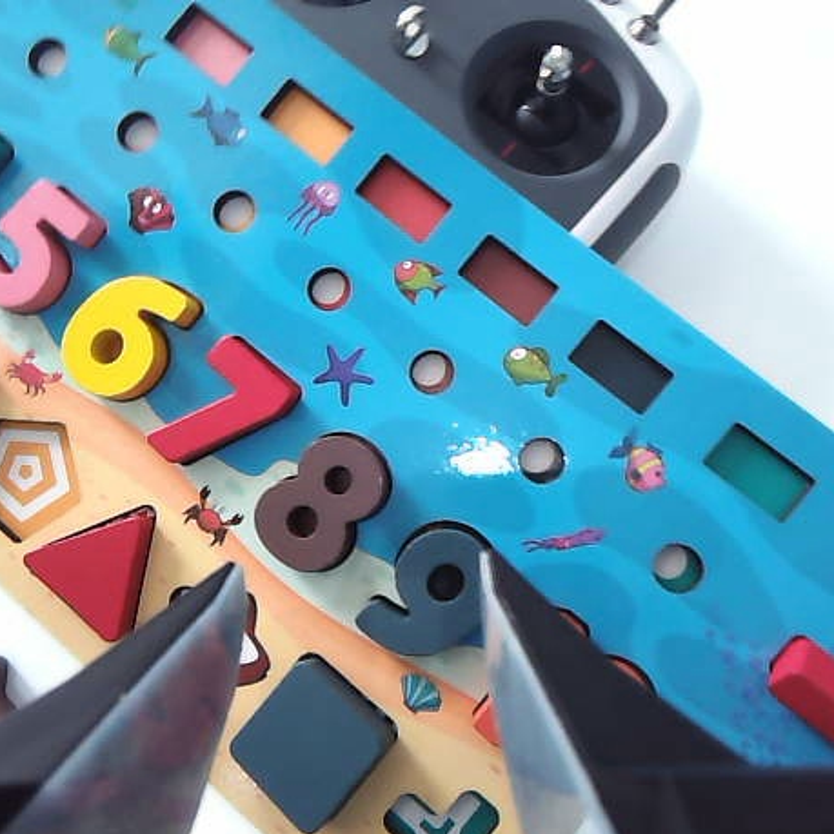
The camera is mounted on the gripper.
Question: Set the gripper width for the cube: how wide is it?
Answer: about 3.3 cm

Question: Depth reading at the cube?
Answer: about 21.8 cm

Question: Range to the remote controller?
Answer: about 25.7 cm

